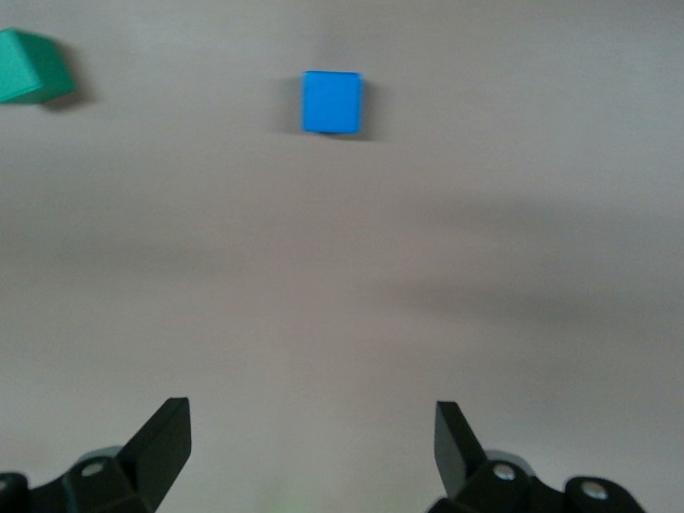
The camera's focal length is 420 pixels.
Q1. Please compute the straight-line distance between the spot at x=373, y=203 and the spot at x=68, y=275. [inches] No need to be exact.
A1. Straight line: 14 in.

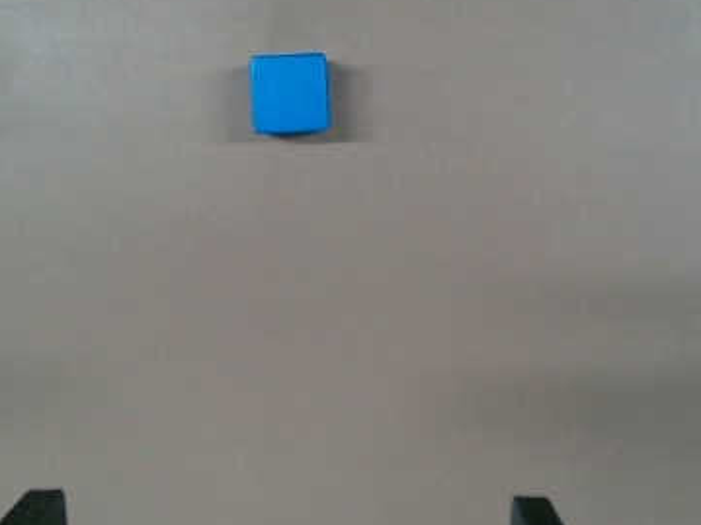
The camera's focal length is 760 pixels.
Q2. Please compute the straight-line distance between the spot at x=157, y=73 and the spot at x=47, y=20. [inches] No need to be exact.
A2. Straight line: 3 in.

